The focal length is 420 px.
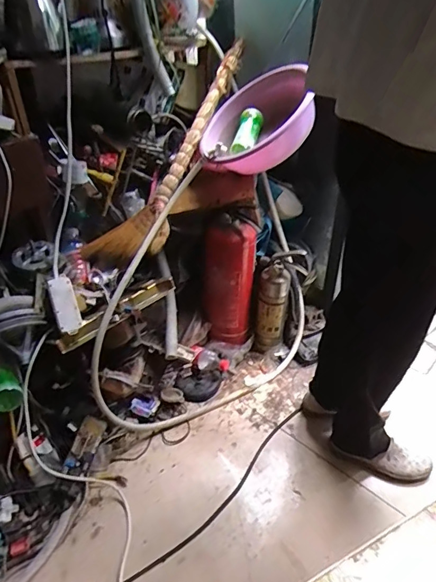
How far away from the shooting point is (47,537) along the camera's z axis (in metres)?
0.913

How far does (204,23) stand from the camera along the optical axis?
1429 millimetres

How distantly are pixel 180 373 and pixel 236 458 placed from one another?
11.83 inches

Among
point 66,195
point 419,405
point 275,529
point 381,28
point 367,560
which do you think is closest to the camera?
point 367,560

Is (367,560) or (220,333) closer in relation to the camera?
(367,560)

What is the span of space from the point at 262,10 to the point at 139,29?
364mm

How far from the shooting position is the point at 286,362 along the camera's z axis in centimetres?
133.4

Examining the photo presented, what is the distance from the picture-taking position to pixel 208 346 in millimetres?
1331

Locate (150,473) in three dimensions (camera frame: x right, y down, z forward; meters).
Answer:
(-0.166, 0.449, 1.041)

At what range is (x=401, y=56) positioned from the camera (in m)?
0.539

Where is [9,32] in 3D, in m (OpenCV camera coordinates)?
(-0.479, -0.593, 0.970)

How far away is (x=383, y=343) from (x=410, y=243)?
0.708ft

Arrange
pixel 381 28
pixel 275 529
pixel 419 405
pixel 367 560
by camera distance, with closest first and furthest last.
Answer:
pixel 367 560 < pixel 381 28 < pixel 275 529 < pixel 419 405

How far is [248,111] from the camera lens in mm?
1244

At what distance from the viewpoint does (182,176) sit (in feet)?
3.933

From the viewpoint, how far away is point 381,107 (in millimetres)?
577

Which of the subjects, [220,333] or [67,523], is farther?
[220,333]

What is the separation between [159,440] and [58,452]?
24.9cm

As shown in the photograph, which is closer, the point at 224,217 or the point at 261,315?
the point at 224,217

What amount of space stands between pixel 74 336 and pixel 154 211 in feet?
1.321

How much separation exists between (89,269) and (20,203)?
0.263 meters

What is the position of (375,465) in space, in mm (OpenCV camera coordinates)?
(383, 423, 1029)

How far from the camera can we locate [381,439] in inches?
38.66
